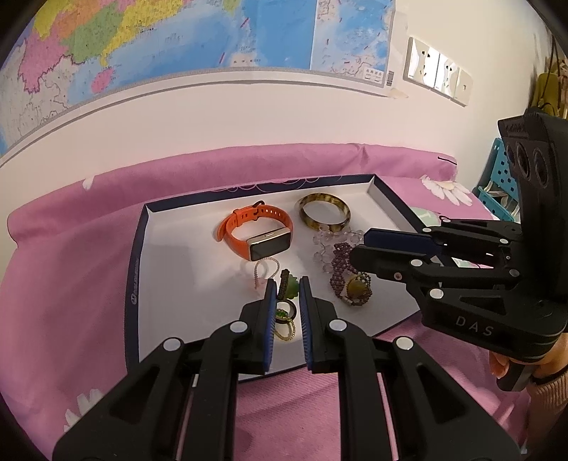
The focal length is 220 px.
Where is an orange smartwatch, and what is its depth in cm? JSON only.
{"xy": [269, 244], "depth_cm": 19.2}
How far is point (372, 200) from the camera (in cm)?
28.7
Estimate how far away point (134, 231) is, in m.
0.202
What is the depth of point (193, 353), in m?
0.067
